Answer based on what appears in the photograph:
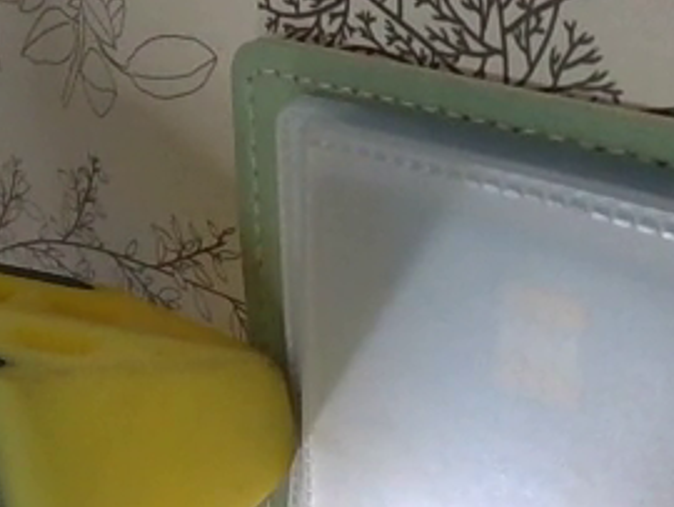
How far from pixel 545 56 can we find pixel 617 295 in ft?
0.08

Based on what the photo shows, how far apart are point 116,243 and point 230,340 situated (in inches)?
1.62

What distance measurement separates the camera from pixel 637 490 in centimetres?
8.6

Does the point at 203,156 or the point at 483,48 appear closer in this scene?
the point at 483,48

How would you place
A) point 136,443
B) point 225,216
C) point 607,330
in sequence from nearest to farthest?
point 607,330, point 136,443, point 225,216

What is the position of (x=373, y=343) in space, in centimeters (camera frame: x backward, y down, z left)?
(-10.7, 1.0, -0.4)

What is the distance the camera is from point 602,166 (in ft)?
0.28

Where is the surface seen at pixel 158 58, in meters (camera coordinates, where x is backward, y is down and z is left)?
(-0.137, -0.026, 0.024)

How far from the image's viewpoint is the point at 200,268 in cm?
14.4

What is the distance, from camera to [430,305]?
10.0cm

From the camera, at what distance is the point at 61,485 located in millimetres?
99

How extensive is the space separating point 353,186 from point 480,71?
1.7 centimetres

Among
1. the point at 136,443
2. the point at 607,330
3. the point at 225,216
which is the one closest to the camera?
the point at 607,330

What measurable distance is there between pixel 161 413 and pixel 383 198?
1.34 inches

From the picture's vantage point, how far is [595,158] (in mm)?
88

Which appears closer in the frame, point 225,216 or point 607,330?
point 607,330

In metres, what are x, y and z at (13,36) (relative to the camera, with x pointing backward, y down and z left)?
(-0.165, -0.035, 0.052)

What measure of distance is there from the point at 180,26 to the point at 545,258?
0.07 meters

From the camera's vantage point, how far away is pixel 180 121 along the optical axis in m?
0.14

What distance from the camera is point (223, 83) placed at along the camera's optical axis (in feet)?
0.42

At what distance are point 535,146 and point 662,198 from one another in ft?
0.05

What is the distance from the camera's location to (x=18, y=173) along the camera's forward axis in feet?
0.58

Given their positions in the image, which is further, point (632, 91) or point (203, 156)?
point (203, 156)
